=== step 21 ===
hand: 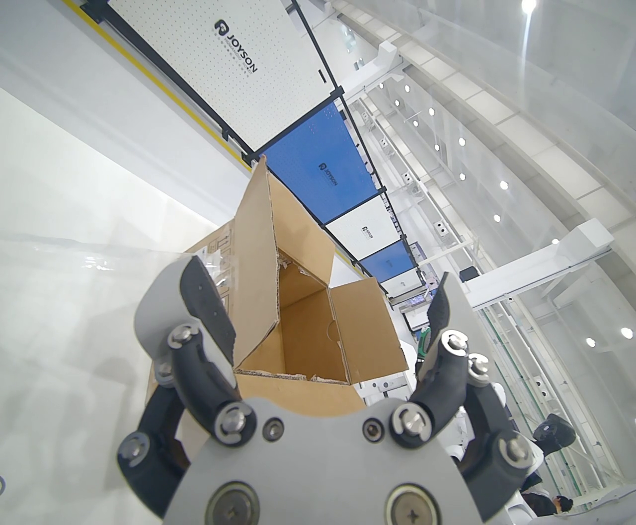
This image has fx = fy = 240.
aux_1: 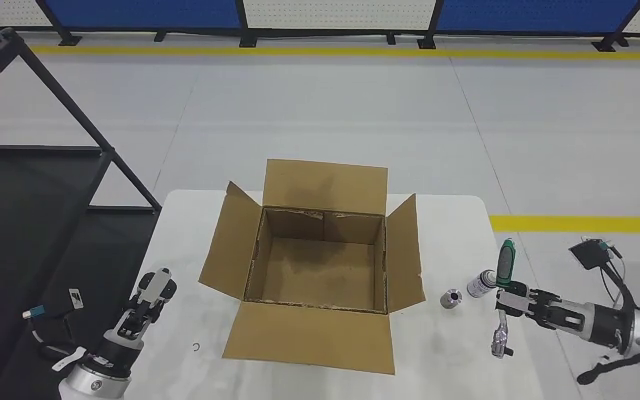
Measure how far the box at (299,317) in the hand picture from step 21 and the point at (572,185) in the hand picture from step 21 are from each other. 6.29 m
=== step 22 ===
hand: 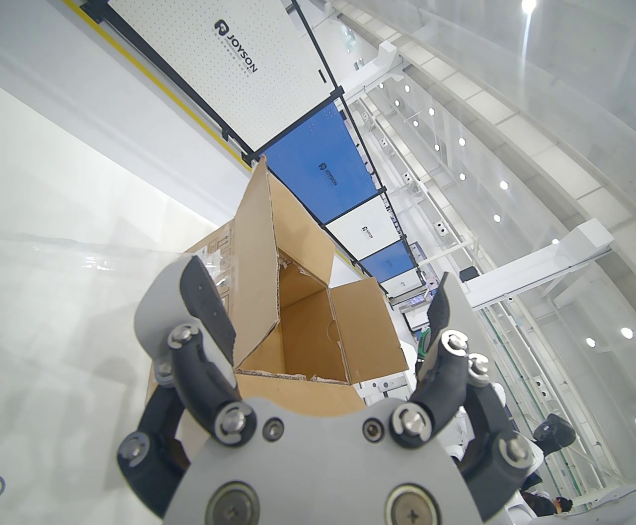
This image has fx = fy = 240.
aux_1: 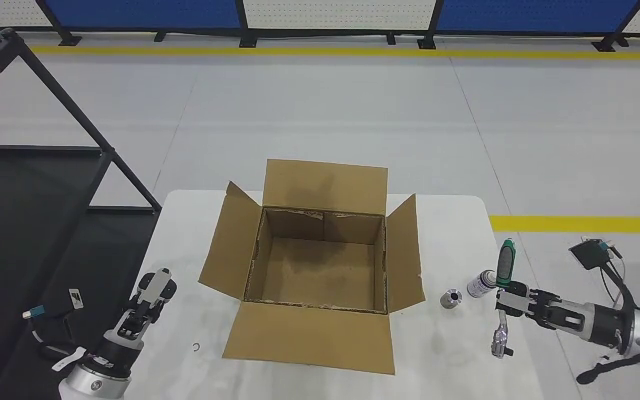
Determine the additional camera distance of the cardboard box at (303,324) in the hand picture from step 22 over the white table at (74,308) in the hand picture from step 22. 0.31 m
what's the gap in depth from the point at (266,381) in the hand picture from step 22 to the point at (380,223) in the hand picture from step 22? 3.33 m
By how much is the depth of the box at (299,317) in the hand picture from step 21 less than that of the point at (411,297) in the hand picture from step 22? 4.87 m
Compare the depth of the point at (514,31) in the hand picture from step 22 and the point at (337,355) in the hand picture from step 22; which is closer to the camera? The point at (337,355) in the hand picture from step 22
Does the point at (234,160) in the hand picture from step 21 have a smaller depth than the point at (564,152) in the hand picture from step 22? Yes
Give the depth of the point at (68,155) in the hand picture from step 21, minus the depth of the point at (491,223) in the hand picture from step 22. -6.06 m
